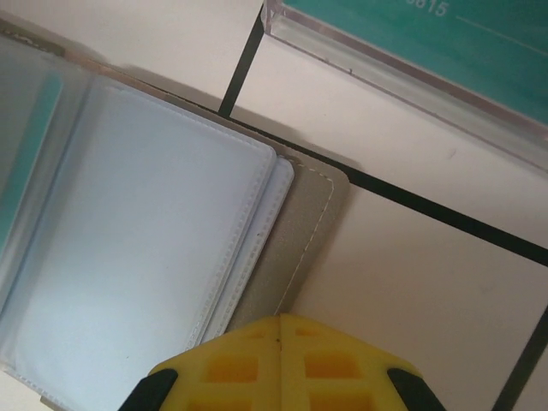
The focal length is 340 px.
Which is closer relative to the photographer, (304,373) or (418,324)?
(304,373)

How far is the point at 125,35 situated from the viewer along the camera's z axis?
0.350 ft

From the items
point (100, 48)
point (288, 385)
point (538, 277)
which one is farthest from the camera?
point (100, 48)

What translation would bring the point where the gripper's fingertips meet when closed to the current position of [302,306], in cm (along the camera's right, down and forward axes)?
(0.6, -0.7, 0.2)

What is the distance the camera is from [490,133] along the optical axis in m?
0.08

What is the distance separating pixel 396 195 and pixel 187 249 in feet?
0.19

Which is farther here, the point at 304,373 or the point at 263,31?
the point at 263,31

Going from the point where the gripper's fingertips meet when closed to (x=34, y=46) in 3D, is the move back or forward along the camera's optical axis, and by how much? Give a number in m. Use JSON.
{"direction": "forward", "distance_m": 0.018}

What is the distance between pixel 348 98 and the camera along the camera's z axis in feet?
0.30

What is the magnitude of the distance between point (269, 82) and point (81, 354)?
9.8 cm

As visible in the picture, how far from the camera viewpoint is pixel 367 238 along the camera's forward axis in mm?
91

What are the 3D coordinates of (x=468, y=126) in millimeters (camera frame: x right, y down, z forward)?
(49, -21, 84)

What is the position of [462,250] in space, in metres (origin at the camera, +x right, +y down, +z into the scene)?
(0.048, 0.011, 0.086)

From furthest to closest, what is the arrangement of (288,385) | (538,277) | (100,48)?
(100,48), (538,277), (288,385)

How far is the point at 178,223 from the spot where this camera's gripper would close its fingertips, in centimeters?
4.2

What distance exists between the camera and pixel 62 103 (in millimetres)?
101

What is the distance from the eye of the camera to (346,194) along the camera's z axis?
0.09 m

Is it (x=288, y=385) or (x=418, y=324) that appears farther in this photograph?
(x=418, y=324)

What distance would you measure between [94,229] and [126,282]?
0.060 feet

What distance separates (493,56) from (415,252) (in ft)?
0.16

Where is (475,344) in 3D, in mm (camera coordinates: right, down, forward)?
(51, 35, 85)

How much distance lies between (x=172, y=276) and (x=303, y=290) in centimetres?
3.7

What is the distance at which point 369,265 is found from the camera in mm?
91

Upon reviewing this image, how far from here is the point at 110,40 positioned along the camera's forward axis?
0.354 feet

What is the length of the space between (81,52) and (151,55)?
0.085 ft

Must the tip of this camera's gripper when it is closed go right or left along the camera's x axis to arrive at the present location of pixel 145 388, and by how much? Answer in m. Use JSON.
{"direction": "left", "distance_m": 0.025}

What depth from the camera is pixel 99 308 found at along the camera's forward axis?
0.10 m
